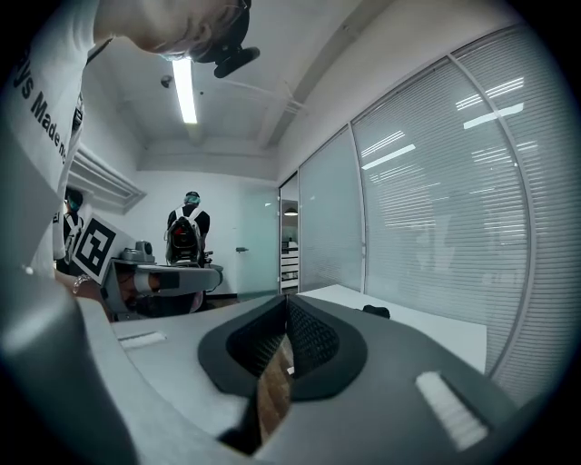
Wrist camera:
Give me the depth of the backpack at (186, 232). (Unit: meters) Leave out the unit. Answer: 1.17
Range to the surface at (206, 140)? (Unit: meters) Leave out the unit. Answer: 2.55
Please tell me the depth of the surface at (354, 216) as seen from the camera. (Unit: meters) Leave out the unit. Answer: 1.20
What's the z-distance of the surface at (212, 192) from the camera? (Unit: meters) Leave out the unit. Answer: 2.55
